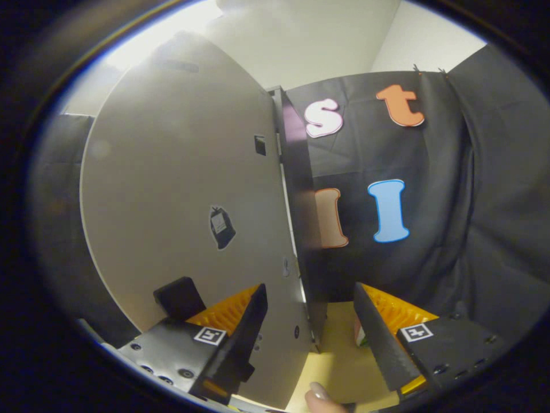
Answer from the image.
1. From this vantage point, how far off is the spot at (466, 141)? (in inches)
That's 16.0 in.
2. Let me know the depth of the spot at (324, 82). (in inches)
The depth is 28.7 in.
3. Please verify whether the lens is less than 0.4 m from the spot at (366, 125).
no
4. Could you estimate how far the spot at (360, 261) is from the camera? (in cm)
Maybe 74.4 cm.
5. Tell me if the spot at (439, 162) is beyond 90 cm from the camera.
no
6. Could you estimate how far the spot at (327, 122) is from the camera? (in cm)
The camera is 73.8 cm from the spot at (327, 122).
